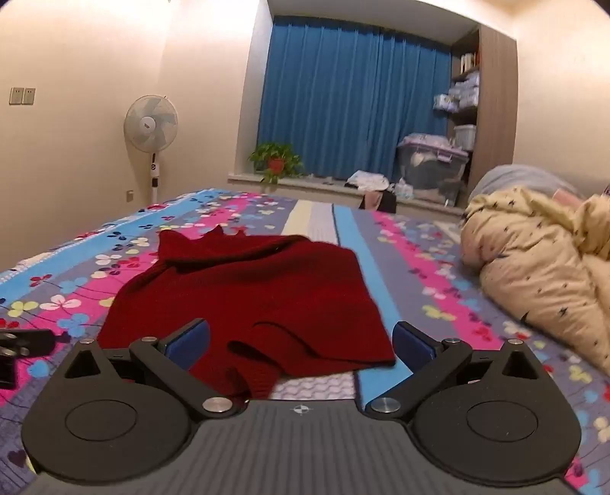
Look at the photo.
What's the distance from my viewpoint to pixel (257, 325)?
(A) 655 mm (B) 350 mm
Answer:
(B)
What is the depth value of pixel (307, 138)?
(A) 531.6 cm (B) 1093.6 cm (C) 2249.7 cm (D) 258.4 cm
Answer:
(D)
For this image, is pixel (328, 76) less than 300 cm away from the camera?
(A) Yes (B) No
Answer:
(A)
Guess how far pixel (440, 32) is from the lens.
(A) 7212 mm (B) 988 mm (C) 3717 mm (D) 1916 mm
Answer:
(D)
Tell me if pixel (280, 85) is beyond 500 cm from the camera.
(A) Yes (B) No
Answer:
(B)
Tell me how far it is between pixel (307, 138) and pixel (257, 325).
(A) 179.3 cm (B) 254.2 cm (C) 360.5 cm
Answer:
(B)
